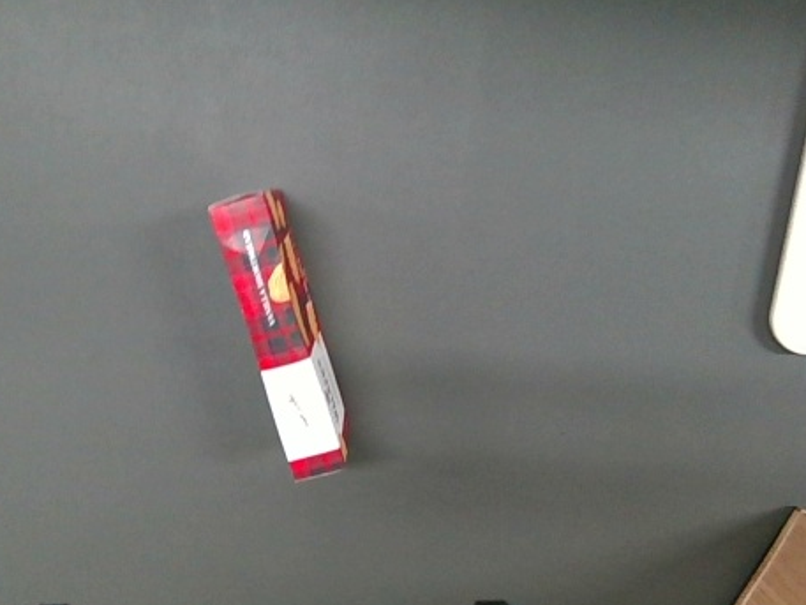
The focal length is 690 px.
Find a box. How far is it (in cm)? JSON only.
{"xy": [283, 332], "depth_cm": 49.1}
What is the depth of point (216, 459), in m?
0.63
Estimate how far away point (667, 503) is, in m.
0.62
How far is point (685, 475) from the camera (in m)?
0.61
